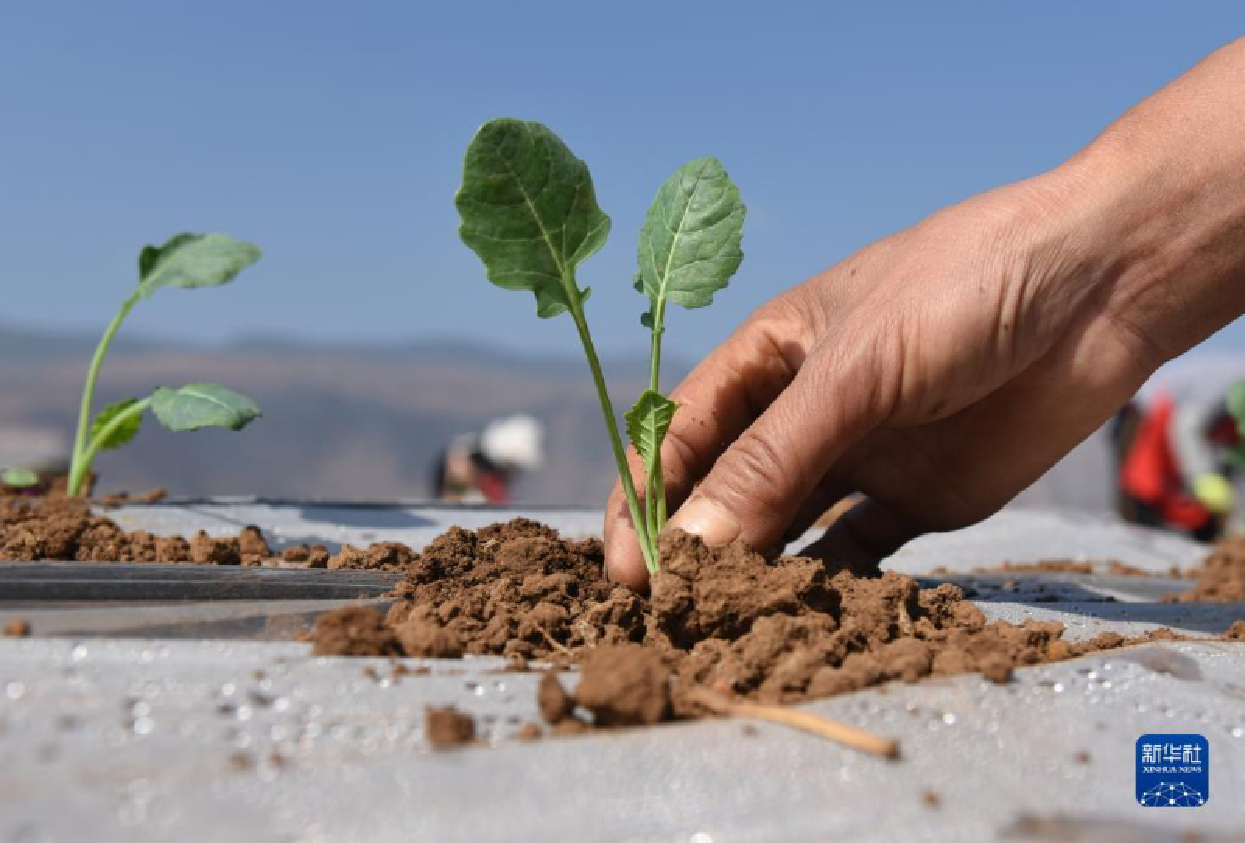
End to end, the plant stem at (613, 439) spans about 3 inches.
The small seedling at (565, 230) has a width of 3 inches.
The physical length of the small seedling at (565, 230) comes to roughly 5 inches.
